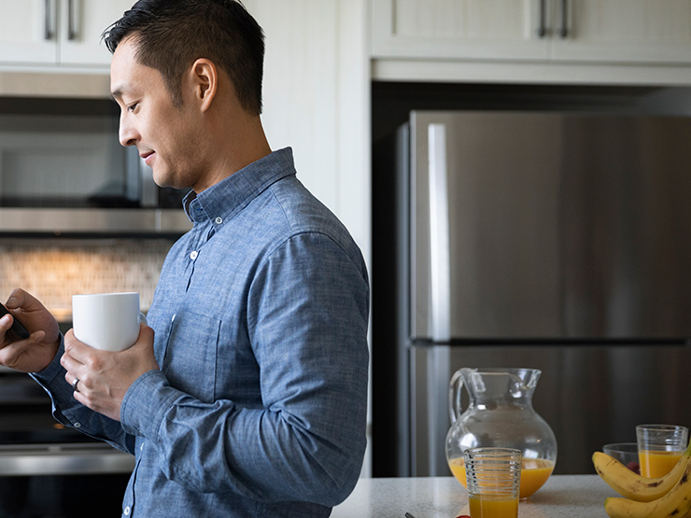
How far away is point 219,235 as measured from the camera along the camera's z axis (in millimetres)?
890

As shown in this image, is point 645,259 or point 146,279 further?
point 146,279

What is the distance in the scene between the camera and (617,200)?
6.76ft

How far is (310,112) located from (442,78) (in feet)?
1.26

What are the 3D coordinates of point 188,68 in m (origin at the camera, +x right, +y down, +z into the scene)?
(-0.18, -0.21, 0.88)

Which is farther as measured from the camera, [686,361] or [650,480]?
[686,361]

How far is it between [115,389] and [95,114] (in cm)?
153

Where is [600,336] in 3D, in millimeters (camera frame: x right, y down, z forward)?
(665, 202, 2059)

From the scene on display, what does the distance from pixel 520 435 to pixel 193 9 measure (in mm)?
781

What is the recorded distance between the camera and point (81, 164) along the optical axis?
2.15 meters

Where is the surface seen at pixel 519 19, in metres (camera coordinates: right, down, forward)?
(0.48, -0.66, 2.18)

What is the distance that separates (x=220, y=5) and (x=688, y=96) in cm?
187

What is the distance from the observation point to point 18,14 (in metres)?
2.14

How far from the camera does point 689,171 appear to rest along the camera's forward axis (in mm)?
2089

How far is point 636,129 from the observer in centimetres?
207

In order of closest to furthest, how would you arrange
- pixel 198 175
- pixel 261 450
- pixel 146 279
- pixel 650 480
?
pixel 261 450 → pixel 198 175 → pixel 650 480 → pixel 146 279

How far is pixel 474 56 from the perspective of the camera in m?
2.16

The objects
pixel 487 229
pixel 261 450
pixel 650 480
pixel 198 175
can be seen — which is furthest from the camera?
pixel 487 229

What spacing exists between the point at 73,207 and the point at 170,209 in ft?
0.86

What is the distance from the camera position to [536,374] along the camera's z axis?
1237 mm

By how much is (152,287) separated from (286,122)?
709 mm

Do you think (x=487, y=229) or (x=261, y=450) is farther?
(x=487, y=229)

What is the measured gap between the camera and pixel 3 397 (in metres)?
2.26
